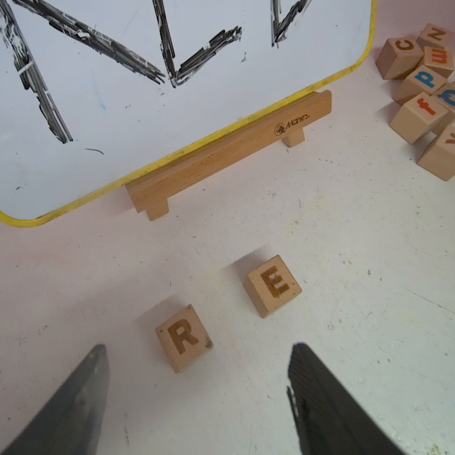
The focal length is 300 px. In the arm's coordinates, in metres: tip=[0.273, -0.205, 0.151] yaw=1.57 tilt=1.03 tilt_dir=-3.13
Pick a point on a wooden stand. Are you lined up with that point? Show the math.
Wooden stand: at (184, 172)
Where the gripper would land if lowered vertically: (201, 378)
Gap right in the picture ≈ -0.012 m
Gap up in the picture ≈ 0.126 m
Picture right, in the arm's axes = (cos(yaw), sin(yaw)) = (cos(1.57), sin(1.57)) = (0.001, 1.000)
Picture up, in the arm's axes = (-sin(yaw), cos(yaw)) = (-1.000, 0.001)
Move = gap right × picture right + gap up × picture up = -0.012 × (0.001, 1.000) + 0.126 × (-1.000, 0.001) = (-0.126, -0.012) m
Target = tip + move = (0.273, -0.205) + (-0.126, -0.012) = (0.147, -0.217) m
Length of the move = √((-0.126)² + (-0.012)²) = 0.127 m
Lined up (within 0.02 m)? 0.127 ≥ 0.02, so no
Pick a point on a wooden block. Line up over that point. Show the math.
Wooden block: at (181, 333)
Where the gripper would land if lowered vertically: (201, 378)
Gap right in the picture ≈ -0.013 m
Gap up in the picture ≈ 0.023 m
Picture right, in the arm's axes = (cos(yaw), sin(yaw)) = (cos(1.57), sin(1.57)) = (0.001, 1.000)
Picture up, in the arm's axes = (-sin(yaw), cos(yaw)) = (-1.000, 0.001)
Move = gap right × picture right + gap up × picture up = -0.013 × (0.001, 1.000) + 0.023 × (-1.000, 0.001) = (-0.023, -0.013) m
Target = tip + move = (0.273, -0.205) + (-0.023, -0.013) = (0.250, -0.218) m
Length of the move = √((-0.023)² + (-0.013)²) = 0.026 m
Lined up before moving (within 0.02 m)? 0.026 ≥ 0.02, so no
